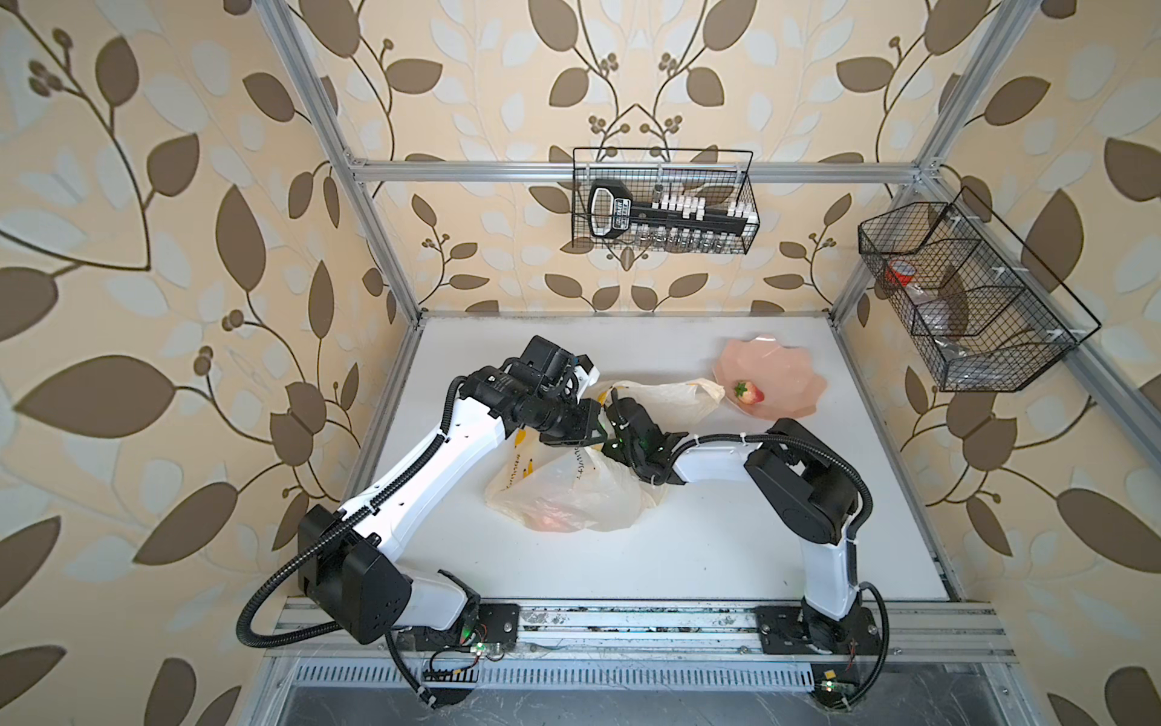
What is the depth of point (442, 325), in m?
1.223
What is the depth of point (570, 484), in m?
0.749
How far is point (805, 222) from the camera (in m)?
1.044
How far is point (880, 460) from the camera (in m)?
0.965
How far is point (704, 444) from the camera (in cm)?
66.1
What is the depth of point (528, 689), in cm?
70.6
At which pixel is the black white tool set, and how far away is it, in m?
(650, 221), 0.854 m
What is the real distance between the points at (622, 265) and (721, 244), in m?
0.310
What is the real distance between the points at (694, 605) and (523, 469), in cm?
38.7
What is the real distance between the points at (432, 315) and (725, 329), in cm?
81.9
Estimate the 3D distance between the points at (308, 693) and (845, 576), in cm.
82.9
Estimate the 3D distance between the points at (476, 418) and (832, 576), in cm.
50.0
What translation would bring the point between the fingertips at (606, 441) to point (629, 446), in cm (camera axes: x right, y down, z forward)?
4.0, 0.8, 0.1
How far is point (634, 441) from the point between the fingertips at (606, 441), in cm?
4.8
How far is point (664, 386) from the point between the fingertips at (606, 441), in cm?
16.1
